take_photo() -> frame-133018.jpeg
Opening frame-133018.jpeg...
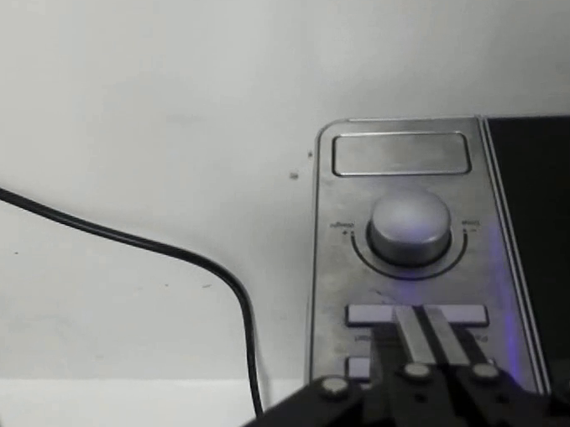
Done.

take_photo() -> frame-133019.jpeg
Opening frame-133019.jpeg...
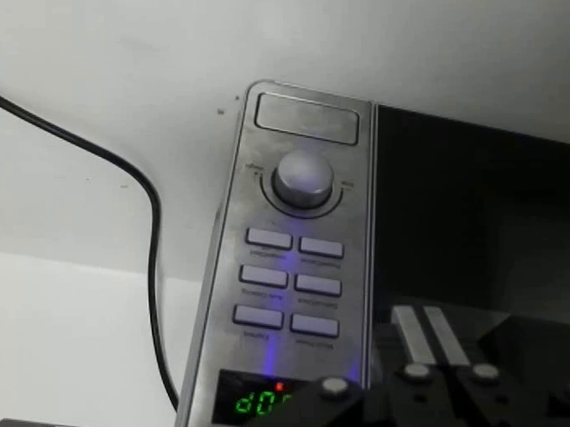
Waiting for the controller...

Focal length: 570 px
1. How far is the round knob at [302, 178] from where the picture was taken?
296 mm
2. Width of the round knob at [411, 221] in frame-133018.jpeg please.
31 mm
